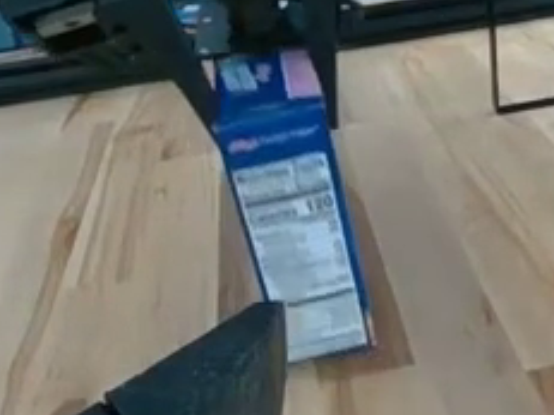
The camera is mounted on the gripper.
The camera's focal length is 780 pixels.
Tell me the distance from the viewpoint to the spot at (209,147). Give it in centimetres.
58.7cm
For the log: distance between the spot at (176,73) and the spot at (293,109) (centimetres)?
6.2cm
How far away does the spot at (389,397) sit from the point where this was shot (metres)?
0.326m
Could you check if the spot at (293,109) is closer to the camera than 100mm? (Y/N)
N
